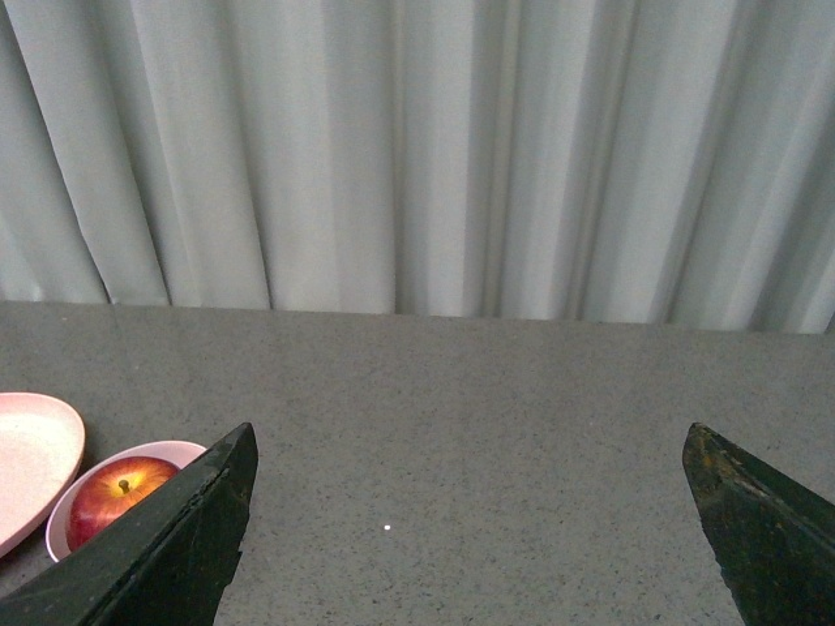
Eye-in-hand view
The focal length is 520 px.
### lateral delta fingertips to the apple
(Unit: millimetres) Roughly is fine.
219 to the left

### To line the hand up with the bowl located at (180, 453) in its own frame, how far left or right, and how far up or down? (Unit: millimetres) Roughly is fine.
206 to the left, 242 down

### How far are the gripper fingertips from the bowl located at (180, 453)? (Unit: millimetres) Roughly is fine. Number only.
399

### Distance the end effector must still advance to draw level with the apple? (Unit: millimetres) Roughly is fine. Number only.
190

